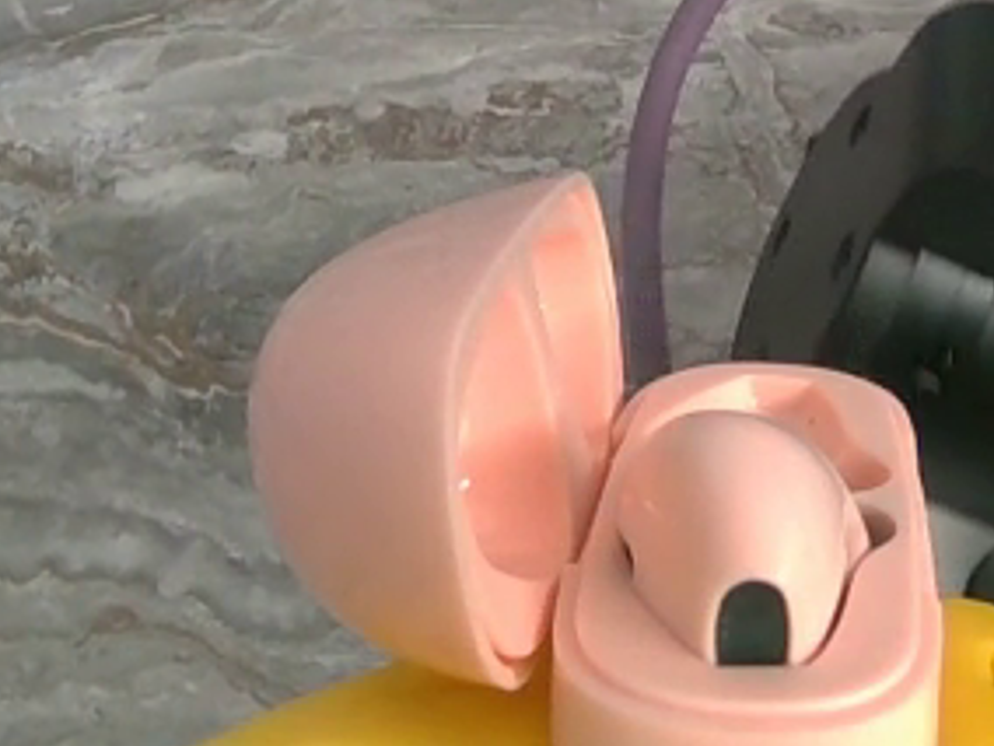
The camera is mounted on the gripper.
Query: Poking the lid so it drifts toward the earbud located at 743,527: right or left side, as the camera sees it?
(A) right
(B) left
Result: (B)
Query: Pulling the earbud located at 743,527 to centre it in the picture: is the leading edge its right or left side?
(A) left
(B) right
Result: (A)
